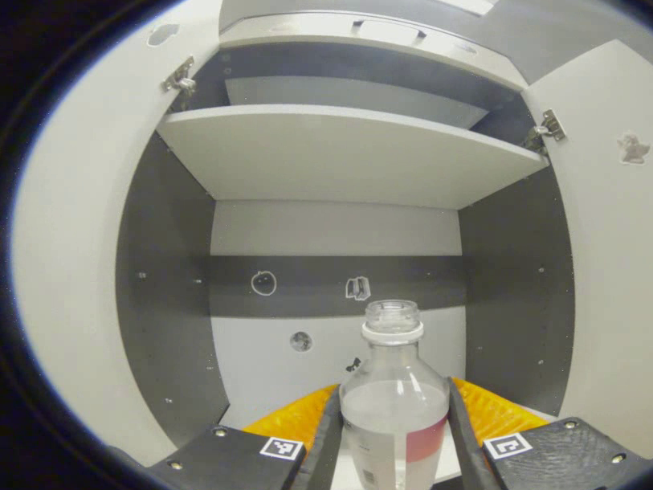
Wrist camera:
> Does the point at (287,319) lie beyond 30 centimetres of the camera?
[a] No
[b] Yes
[b] Yes
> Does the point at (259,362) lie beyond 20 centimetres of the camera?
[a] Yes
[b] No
[a] Yes
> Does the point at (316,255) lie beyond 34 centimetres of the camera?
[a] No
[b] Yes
[b] Yes
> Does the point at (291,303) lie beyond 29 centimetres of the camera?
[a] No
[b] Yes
[b] Yes
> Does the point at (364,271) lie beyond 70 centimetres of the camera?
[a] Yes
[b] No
[b] No
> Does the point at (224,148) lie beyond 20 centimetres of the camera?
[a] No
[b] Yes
[b] Yes
